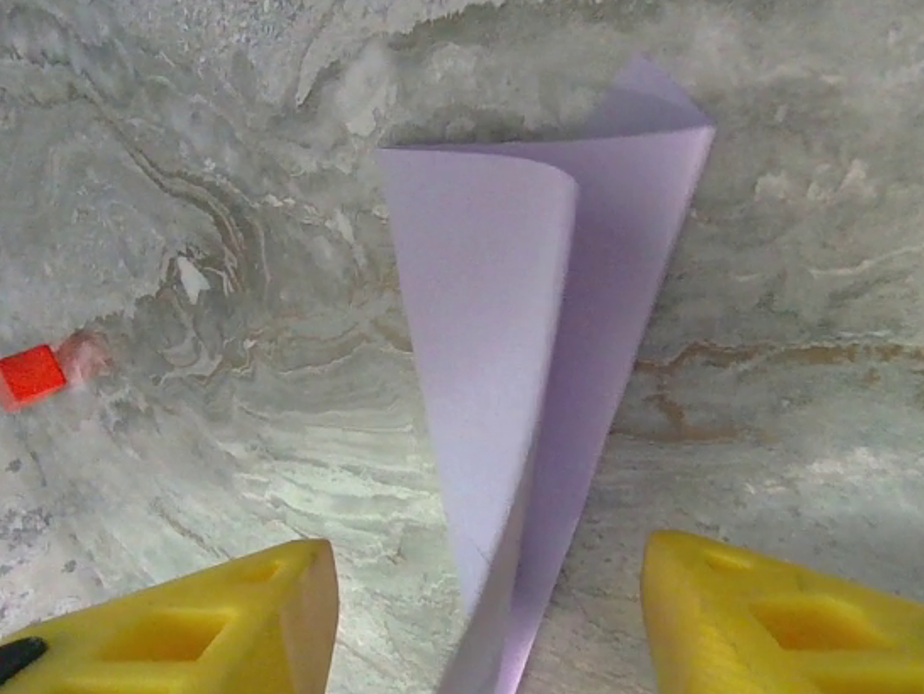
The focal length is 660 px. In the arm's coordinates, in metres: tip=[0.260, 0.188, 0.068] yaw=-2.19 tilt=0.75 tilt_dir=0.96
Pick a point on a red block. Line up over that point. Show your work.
Red block: pixel (29, 373)
Where the gripper would land: (672, 409)
Gap right in the image ≈ -0.417 m
Gap up in the image ≈ -0.138 m (measured parallel to the ground, though from here the point appears above the landing spot)
Image right, in the arm's axes = (cos(yaw), sin(yaw)) = (cos(-2.19), sin(-2.19)) = (-0.580, -0.814)
Image up, in the arm's axes = (-sin(yaw), cos(yaw)) = (0.814, -0.580)
Move = gap right × image right + gap up × image up = -0.417 × (-0.580, -0.814) + (-0.138) × (0.814, -0.580) = (0.130, 0.419) m
New position = tip + move = (0.260, 0.188) + (0.130, 0.419) = (0.390, 0.607) m
Distance to move = √(0.130² + 0.419²) = 0.439 m
Lined up to begin with (within 0.02 m)? 0.439 ≥ 0.02, so no
